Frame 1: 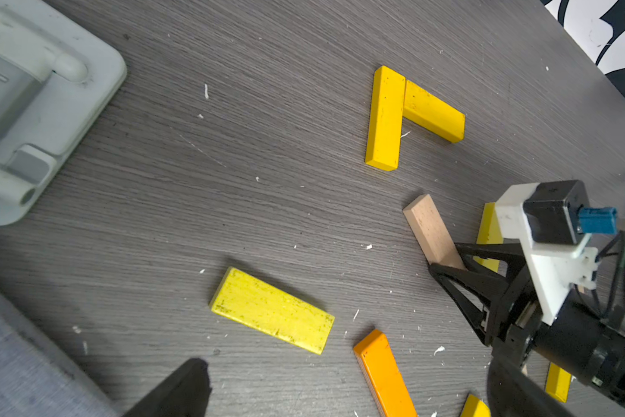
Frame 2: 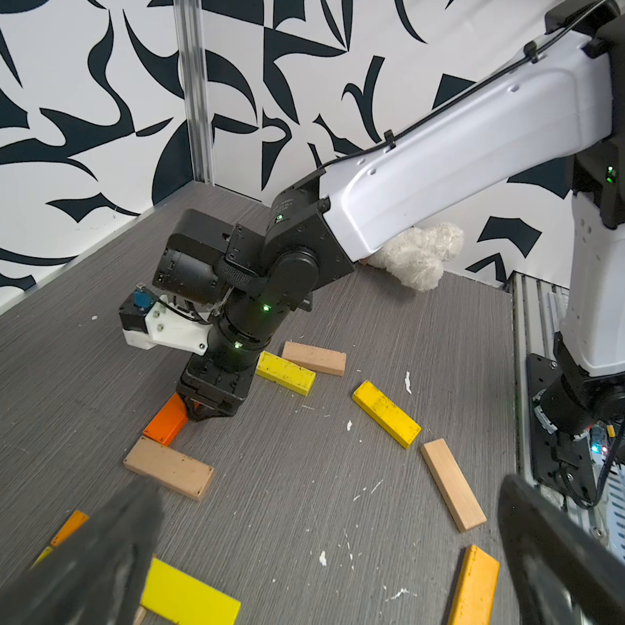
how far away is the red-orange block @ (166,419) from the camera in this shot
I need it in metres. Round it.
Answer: 0.40
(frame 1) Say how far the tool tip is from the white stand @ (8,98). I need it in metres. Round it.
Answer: 0.20
